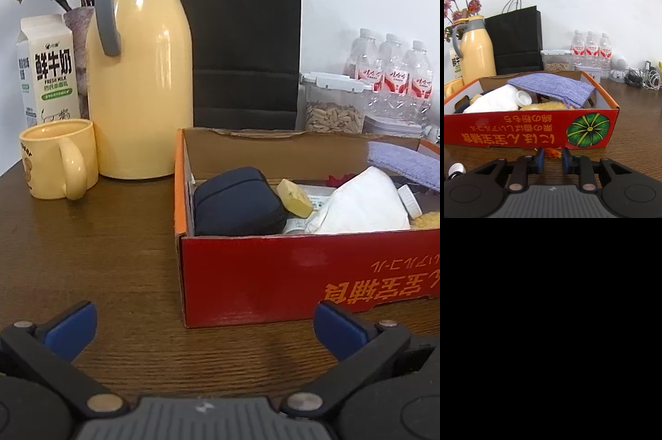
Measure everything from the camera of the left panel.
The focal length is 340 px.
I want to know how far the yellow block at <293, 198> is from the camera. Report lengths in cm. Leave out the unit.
24.4
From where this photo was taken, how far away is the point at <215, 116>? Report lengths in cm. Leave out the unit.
53.0
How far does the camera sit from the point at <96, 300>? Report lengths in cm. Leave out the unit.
23.1
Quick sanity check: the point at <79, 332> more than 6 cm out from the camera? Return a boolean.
true
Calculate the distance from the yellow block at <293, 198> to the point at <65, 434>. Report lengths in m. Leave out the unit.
0.220
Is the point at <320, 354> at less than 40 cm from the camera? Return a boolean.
true
